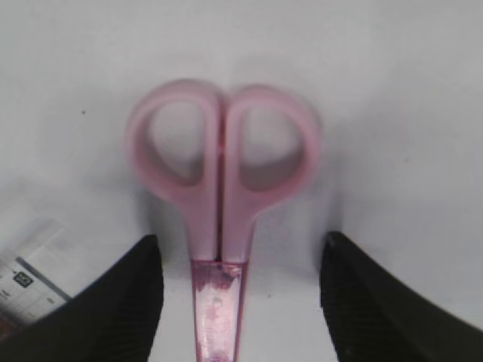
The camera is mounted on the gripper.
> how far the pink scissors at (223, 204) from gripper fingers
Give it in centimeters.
1.7cm
